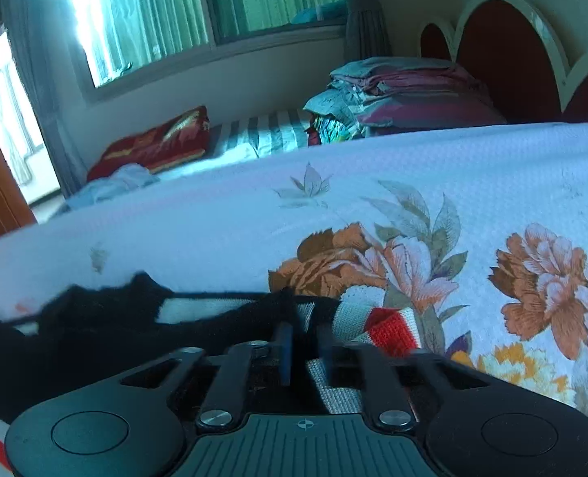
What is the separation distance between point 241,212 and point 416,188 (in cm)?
17.0

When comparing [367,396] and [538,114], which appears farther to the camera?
[538,114]

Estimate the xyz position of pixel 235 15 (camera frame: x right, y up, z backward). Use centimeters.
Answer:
(-36.2, 134.9, -145.0)

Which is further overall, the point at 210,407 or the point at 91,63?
the point at 91,63

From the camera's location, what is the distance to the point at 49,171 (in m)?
2.652

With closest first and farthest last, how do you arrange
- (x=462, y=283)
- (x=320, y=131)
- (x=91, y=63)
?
1. (x=462, y=283)
2. (x=320, y=131)
3. (x=91, y=63)

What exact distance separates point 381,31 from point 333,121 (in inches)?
35.51

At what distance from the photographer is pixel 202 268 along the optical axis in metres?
0.240

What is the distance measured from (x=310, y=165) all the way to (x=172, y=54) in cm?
162.3

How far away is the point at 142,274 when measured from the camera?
0.233m

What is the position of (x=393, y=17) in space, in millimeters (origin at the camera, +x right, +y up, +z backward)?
(530, 1238, -1296)

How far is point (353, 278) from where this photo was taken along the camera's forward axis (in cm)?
20.6

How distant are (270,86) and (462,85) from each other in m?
1.103

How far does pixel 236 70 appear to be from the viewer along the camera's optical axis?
4.864ft

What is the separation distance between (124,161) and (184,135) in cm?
30.7

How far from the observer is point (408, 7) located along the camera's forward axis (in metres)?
1.234

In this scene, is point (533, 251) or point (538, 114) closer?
point (533, 251)

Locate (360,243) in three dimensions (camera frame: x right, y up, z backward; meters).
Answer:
(0.051, -0.004, -0.230)

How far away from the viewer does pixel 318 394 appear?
119 millimetres

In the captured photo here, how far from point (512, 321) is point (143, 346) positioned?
0.244m

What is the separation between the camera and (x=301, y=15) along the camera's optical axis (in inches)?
62.94

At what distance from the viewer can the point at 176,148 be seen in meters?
1.202

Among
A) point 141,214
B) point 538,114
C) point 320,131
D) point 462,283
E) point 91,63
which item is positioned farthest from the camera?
point 91,63
